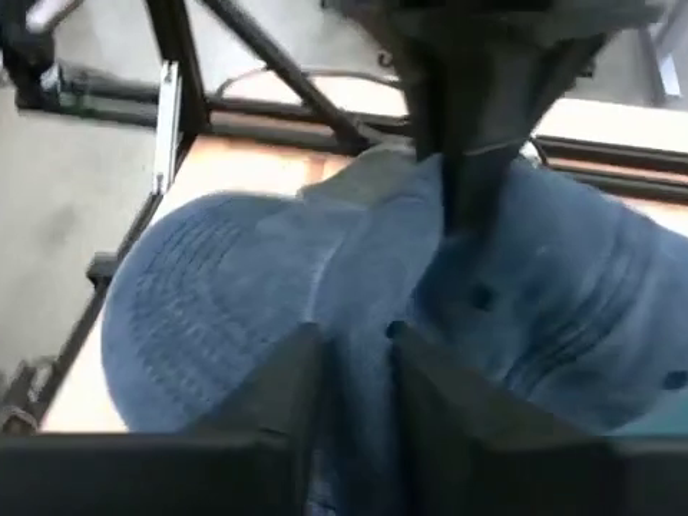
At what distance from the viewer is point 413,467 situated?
0.085 m

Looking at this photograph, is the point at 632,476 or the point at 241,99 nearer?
the point at 632,476

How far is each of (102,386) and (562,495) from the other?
45.0 cm

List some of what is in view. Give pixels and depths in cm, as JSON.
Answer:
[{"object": "crown", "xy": [359, 310], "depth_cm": 10.1}]

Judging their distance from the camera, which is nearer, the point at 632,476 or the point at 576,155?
the point at 632,476

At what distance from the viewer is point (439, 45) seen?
117 millimetres

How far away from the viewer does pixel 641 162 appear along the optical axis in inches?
24.24

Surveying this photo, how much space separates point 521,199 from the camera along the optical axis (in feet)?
0.462

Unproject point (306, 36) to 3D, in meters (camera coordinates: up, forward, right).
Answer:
(1.123, 2.322, -0.197)

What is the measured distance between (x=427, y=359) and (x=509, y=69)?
0.239 feet

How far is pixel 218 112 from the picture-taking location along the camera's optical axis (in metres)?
0.637

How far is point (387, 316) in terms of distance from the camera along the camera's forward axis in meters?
0.098

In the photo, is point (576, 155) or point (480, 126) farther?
point (576, 155)

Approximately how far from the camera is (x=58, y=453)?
0.105 ft

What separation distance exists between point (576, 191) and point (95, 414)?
419 mm

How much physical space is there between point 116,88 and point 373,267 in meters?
0.687

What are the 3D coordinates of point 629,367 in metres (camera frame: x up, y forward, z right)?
(-0.030, 0.134, 0.079)

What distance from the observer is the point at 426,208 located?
120 millimetres
